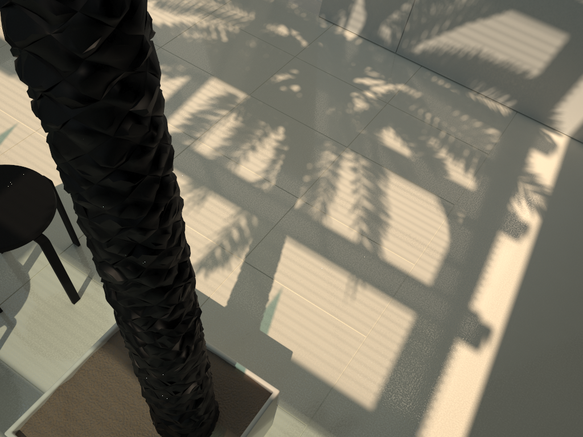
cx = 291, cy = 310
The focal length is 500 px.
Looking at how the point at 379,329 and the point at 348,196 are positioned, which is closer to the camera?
the point at 379,329

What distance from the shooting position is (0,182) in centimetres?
310

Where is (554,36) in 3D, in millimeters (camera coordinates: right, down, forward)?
(2462, -2575, 4651)

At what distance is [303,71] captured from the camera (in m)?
5.17

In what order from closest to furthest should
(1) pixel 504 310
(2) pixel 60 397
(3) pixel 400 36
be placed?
(2) pixel 60 397 < (1) pixel 504 310 < (3) pixel 400 36

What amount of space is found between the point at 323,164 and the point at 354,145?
41cm

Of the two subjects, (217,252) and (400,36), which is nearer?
(217,252)

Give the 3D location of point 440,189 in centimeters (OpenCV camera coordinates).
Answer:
(136, -110, 452)

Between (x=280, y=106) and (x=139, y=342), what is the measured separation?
3.94 m

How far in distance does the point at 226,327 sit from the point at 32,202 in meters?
1.48

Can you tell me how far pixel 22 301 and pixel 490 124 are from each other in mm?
4606

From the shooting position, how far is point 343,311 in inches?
149

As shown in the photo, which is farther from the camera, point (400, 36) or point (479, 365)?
point (400, 36)

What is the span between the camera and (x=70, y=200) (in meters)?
4.05

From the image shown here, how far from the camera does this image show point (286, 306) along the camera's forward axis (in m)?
3.75

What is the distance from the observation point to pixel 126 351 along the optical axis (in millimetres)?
2798

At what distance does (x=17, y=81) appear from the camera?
184 inches

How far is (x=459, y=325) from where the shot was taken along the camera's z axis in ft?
12.5

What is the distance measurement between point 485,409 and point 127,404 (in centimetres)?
241

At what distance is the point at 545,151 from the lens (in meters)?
4.92

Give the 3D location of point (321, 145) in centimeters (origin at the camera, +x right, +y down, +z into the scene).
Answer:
(29, -154, 465)

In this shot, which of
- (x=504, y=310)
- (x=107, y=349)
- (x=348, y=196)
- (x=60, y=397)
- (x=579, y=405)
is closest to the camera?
(x=60, y=397)

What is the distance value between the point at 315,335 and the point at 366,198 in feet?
4.78
